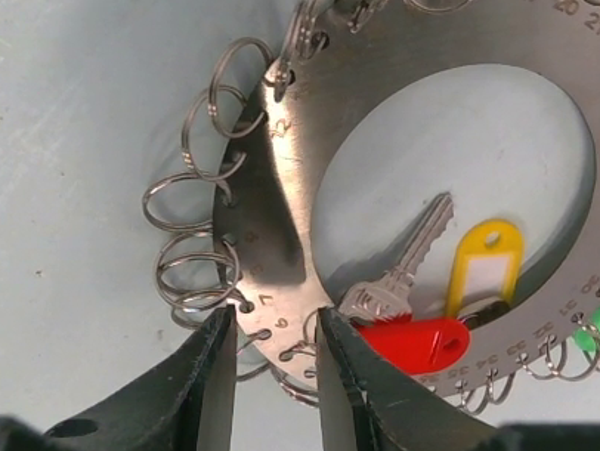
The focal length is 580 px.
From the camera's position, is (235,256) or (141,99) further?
(235,256)

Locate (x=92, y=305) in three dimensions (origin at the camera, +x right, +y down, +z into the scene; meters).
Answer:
(-0.059, 0.023, 0.161)

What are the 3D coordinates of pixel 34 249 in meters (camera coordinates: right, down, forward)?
(-0.070, 0.006, 0.149)

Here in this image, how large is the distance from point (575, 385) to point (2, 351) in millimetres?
215

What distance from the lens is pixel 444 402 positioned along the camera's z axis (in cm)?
8.6

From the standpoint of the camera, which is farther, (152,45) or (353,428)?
(152,45)

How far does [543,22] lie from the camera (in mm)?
152

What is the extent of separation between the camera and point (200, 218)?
15.7 cm

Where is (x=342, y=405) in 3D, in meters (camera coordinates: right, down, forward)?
(0.007, 0.028, 0.089)

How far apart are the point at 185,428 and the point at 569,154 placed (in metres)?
0.147

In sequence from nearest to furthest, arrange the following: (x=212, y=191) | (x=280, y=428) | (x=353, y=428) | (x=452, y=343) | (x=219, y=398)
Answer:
(x=353, y=428), (x=219, y=398), (x=212, y=191), (x=452, y=343), (x=280, y=428)

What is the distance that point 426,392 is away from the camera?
90mm

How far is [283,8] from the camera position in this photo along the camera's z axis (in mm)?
135

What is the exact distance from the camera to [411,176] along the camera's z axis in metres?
0.166

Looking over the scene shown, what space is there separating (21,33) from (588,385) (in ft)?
0.786

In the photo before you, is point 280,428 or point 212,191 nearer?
point 212,191

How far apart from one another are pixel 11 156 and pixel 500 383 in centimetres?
18.6

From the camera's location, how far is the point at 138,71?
0.134 metres

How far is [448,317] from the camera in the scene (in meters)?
0.191

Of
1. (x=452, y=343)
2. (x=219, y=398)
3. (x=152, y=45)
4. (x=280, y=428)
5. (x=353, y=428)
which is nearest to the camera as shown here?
(x=353, y=428)

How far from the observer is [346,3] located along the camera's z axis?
0.136 m

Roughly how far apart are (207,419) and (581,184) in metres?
0.144
